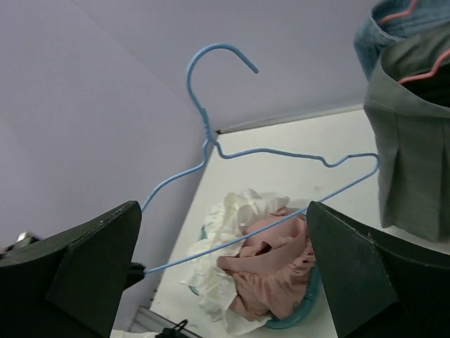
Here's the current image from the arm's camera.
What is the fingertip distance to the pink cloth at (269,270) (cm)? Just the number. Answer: 42
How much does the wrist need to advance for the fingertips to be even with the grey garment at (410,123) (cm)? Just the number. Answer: 16
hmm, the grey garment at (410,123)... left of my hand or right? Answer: right
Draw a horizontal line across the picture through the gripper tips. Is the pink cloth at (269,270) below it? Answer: yes
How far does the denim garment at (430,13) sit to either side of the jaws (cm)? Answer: 26 to the right
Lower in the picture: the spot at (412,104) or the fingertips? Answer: the fingertips
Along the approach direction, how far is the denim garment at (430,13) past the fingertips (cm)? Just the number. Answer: 28
